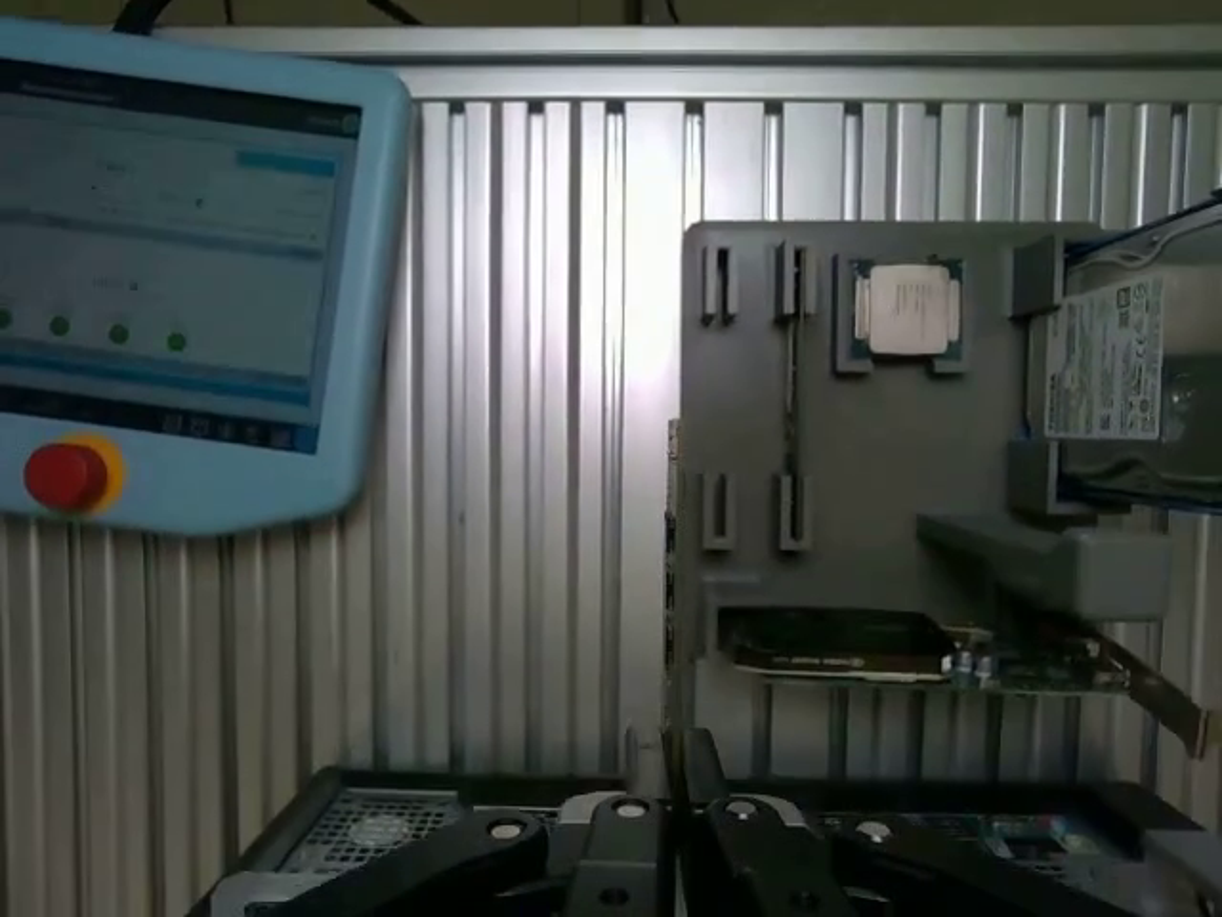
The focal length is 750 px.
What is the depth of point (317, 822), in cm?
35.1
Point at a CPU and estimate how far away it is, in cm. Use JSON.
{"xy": [905, 310], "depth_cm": 35.2}
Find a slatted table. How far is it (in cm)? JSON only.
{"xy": [533, 478], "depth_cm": 38.3}
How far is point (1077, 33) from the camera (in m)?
0.363
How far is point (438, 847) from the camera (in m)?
0.095
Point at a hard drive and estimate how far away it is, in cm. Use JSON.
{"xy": [1129, 362], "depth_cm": 28.4}
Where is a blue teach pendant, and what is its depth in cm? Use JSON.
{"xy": [174, 270], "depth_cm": 35.1}
